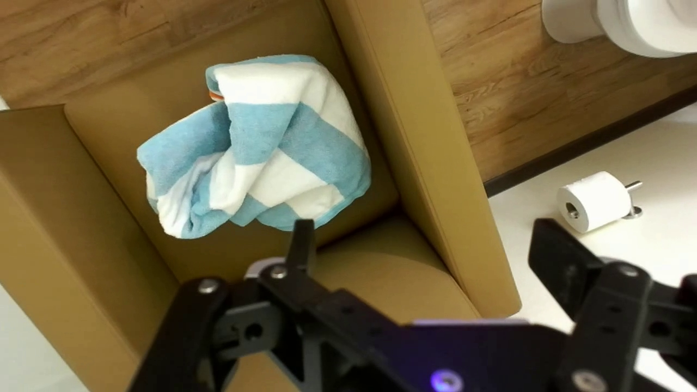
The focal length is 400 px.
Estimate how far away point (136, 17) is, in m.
1.145
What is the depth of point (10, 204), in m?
0.579
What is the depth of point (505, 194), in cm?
132.4
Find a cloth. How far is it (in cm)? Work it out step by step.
Pixel: (273, 142)
Edges: (142, 167), (359, 130)
Apparent size = sqrt((359 - 142)^2 + (167 - 130)^2) = 220 px
Actual size ≈ 38.9 cm
Distance = focal length * actual size / apparent size = 400 * 38.9 / 220 = 70.7 cm
